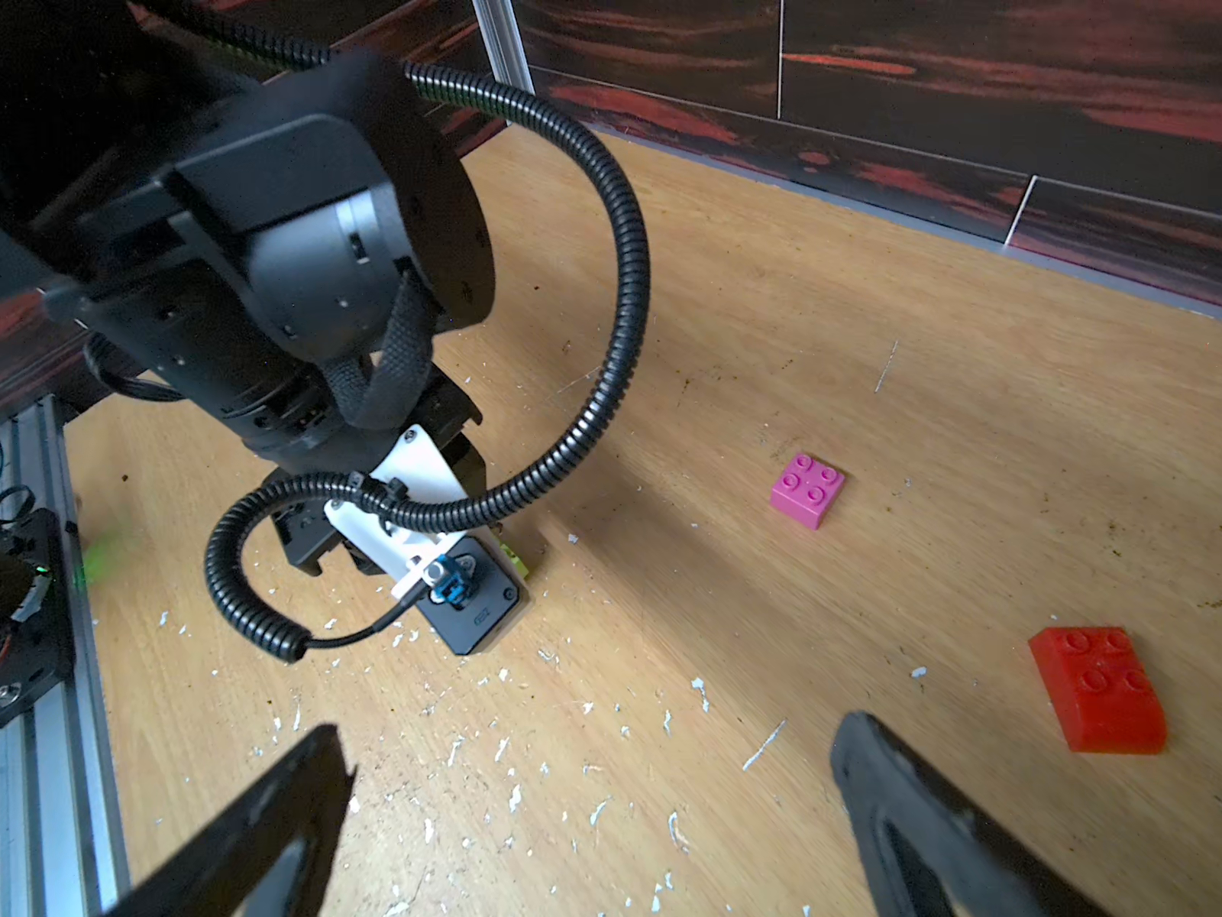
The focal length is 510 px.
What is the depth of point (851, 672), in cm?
27.0
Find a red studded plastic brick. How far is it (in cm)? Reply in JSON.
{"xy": [1110, 711], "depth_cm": 22.3}
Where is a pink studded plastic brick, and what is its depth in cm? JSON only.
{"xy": [809, 485], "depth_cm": 31.3}
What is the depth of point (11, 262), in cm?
12.9
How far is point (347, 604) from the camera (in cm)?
36.4
